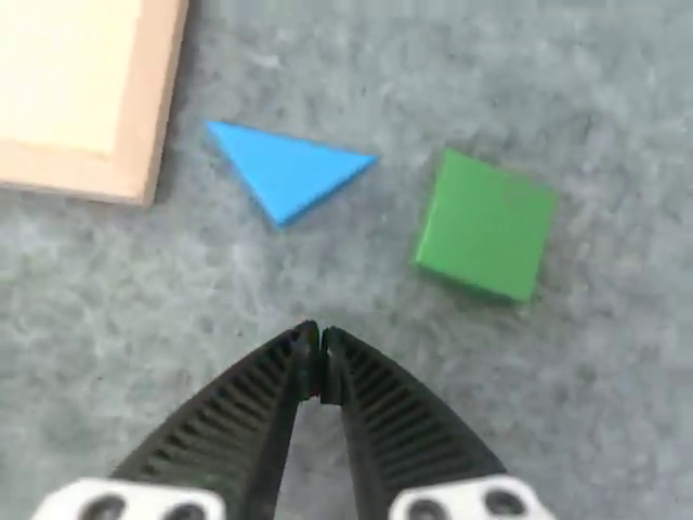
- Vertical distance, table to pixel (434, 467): 6 cm
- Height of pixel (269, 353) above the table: 2 cm
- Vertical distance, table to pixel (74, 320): 0 cm
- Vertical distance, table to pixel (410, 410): 4 cm
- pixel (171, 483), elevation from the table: 5 cm
